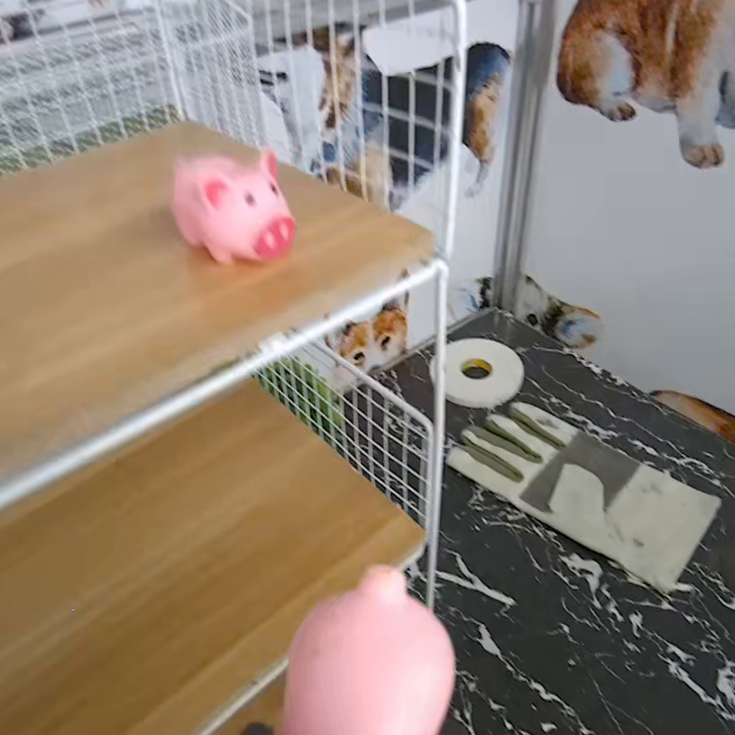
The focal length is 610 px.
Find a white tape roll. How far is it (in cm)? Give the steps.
Pixel: (480, 355)
Edge pixels: (445, 373), (523, 373)
Apparent span = 523 − 445 = 78 px
Actual span ≈ 10.2 cm
Depth = focal length × actual span ÷ apparent span = 610 × 10.2 ÷ 78 = 79.8 cm
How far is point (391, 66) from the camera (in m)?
0.648
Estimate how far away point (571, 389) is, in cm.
77.6
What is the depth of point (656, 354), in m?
0.787
